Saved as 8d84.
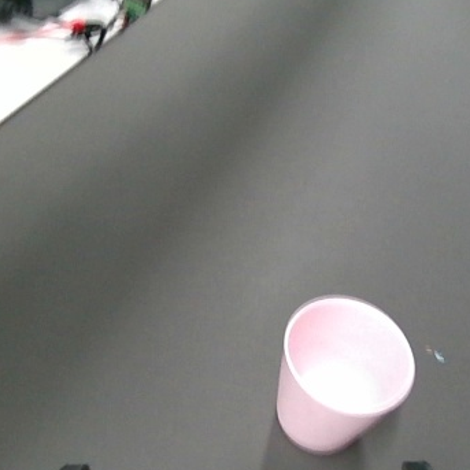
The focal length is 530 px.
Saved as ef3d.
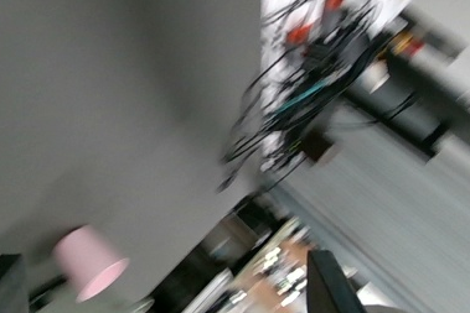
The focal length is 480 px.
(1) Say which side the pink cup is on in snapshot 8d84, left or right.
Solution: Right.
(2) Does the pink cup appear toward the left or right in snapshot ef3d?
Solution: Left.
